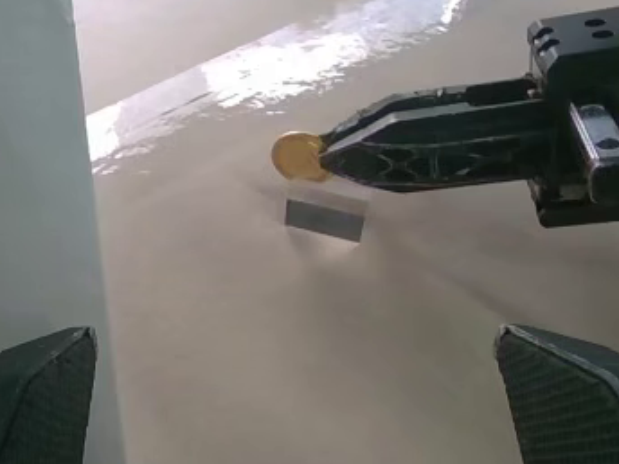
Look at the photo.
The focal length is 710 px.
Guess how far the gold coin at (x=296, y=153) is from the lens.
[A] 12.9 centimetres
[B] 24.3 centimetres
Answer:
B
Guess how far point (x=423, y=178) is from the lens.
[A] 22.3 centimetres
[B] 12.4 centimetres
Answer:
A
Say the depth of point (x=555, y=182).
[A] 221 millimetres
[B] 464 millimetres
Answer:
A
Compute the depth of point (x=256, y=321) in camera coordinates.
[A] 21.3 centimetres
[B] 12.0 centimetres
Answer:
A
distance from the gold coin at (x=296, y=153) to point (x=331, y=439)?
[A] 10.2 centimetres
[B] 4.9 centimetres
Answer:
A
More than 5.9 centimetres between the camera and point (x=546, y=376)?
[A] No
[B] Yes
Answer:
B
